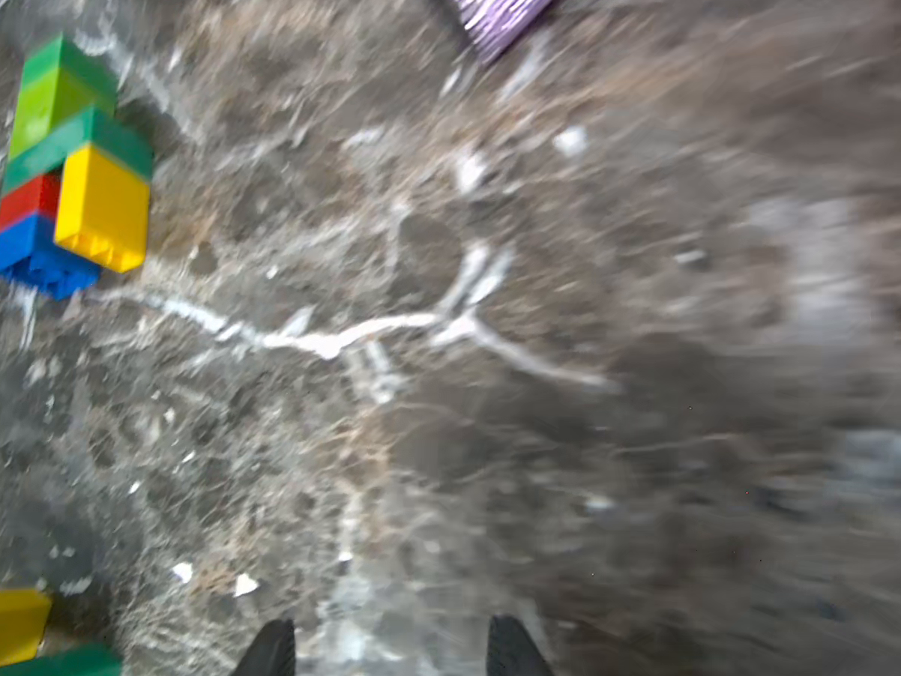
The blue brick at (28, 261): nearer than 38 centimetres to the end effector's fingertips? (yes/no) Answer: yes
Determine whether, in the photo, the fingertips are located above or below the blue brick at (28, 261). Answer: below
